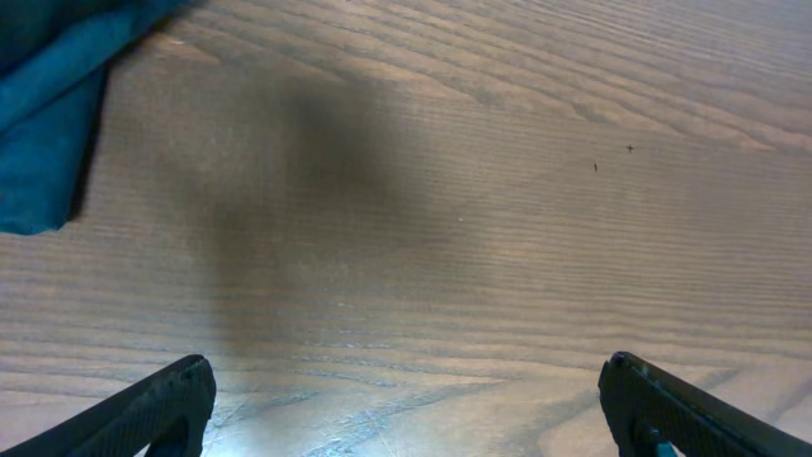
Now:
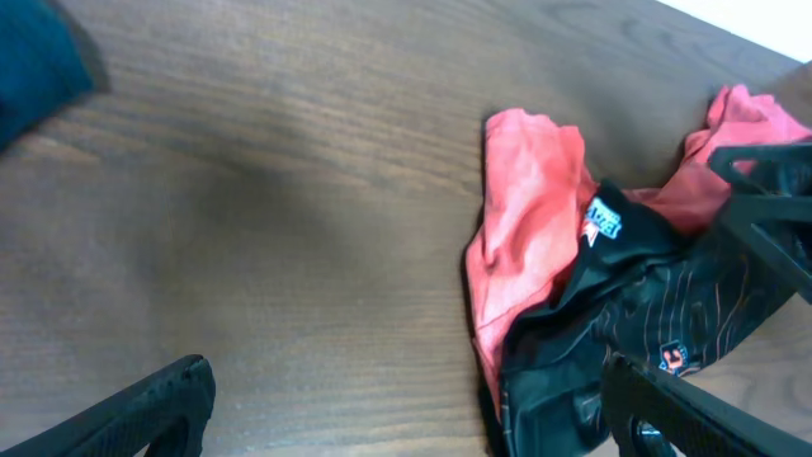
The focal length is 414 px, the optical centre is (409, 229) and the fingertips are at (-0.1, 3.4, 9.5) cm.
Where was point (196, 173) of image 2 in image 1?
[304, 78]
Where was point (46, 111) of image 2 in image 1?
[170, 10]
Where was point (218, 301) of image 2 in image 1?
[323, 206]
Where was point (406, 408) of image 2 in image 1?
[501, 329]
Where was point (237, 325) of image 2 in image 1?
[340, 229]
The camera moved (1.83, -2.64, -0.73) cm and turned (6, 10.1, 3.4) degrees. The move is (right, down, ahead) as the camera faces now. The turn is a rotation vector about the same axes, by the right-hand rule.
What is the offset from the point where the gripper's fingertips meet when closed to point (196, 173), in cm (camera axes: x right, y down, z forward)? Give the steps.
Match in image 1: (304, 78)
Lens distortion: small
Without the rotation = (304, 78) rotated by (-6, -10.1, -3.4) degrees = (219, 126)
Shift in y = 126 - 173 = -47 px
Pixels from centre = 126 - 229 = -103 px
Depth = (focal length * move down - pixels from centre * move ahead) / shift = (414 * (-2.64) - (-103) * (-0.73)) / (-47) = (-1092.96 - 75.19) / (-47) = -1168.15 / (-47) = 24.9 cm
Right of the camera ~ -13.0 cm
Down from the camera ~ -3.4 cm
Offset = (right, down, depth) - fingertips = (-13.0, -3.4, 24.9) - (-0.1, 3.4, 9.5) = (-12.9, -6.8, 15.4) cm
Would the fingertips close on that exact spot? no
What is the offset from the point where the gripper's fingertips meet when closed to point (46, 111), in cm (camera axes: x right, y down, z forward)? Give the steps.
Match in image 1: (170, 10)
Lens distortion: small
Without the rotation = (170, 10) rotated by (-6, -10.1, -3.4) degrees = (63, 56)
Shift in y = 56 - 111 = -55 px
Pixels from centre = 56 - 229 = -173 px
Depth = (focal length * move down - pixels from centre * move ahead) / shift = (414 * (-2.64) - (-173) * (-0.73)) / (-55) = (-1092.96 - 126.29) / (-55) = -1219.25 / (-55) = 22.2 cm
Right of the camera ~ -19.8 cm
Down from the camera ~ -6.4 cm
Offset = (right, down, depth) - fingertips = (-19.8, -6.4, 22.2) - (-0.1, 3.4, 9.5) = (-19.7, -9.8, 12.7) cm
Would the fingertips close on that exact spot? no
